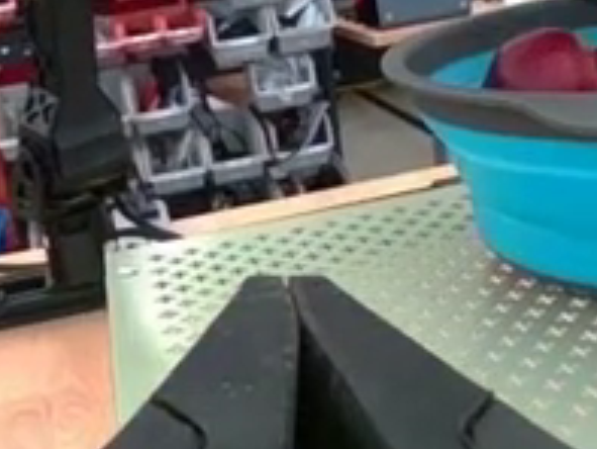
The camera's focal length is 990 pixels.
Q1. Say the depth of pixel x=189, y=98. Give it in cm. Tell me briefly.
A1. Depth: 237.4cm.

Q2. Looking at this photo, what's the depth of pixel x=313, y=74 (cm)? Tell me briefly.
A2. 241.1cm from the camera.

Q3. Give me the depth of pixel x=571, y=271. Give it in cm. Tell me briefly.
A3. Estimated at 33.3cm.

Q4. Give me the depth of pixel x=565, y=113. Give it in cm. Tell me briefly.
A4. 27.9cm or so.

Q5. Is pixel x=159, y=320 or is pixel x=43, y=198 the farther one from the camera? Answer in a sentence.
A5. Pixel x=43, y=198 is deeper.

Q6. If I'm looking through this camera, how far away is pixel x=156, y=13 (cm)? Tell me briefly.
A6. About 233.6cm.

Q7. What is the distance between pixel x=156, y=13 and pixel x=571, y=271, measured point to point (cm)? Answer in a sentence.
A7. It's about 211.7cm.

